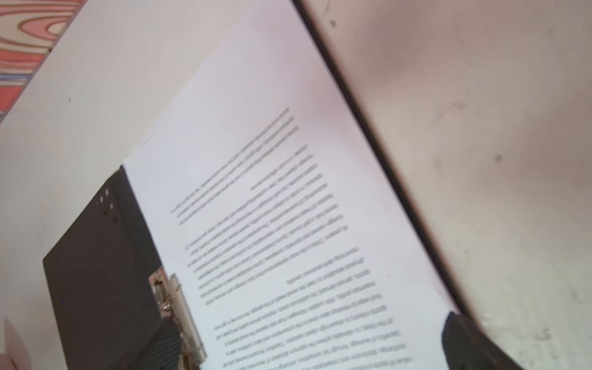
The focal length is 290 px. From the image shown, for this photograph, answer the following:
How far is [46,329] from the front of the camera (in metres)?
0.439

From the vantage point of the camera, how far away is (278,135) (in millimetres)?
193

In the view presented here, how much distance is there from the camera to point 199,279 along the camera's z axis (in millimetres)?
247

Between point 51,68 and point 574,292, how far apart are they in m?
0.541

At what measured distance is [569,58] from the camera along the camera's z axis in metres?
0.110

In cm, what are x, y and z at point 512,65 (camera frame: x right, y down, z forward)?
(9.7, -5.0, 12.1)

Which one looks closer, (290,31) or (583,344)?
(583,344)

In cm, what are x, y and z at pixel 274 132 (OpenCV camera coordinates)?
(-1.5, -3.4, 19.5)

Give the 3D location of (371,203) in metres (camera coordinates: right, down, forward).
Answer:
(0.043, 0.009, 0.161)

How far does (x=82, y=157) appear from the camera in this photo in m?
0.348

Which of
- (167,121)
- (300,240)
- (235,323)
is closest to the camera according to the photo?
(300,240)

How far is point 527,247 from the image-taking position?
124 mm

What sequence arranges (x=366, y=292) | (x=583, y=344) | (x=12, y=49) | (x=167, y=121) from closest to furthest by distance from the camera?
(x=583, y=344) → (x=366, y=292) → (x=167, y=121) → (x=12, y=49)

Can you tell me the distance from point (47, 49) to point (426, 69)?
53.0cm

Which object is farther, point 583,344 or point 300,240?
point 300,240

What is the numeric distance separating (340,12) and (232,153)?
117mm

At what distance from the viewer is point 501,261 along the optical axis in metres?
0.130

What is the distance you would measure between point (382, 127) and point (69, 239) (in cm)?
41.2

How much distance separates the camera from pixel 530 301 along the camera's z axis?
125mm

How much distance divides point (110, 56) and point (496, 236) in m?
0.368

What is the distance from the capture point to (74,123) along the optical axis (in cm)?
35.5

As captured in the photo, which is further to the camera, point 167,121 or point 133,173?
point 133,173
